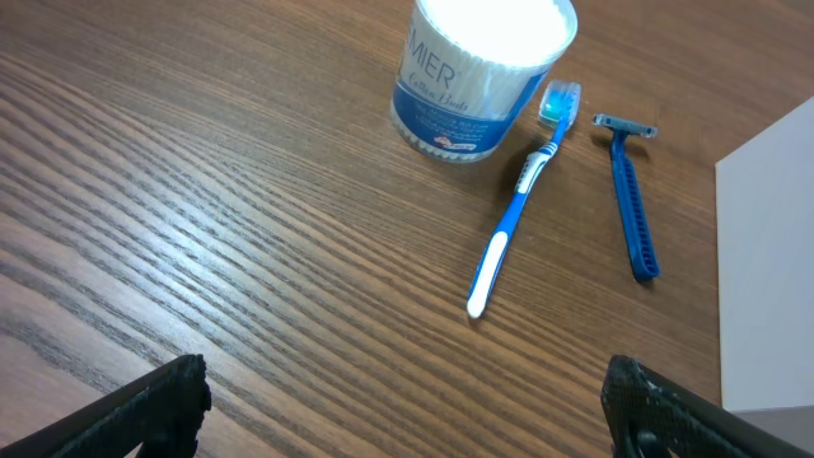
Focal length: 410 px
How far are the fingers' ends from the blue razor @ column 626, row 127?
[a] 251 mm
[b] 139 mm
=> a
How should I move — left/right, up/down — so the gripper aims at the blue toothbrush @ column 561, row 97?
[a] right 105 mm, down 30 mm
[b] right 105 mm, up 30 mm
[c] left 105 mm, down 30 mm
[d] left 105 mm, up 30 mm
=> b
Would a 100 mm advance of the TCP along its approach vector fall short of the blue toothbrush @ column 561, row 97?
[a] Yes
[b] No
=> a
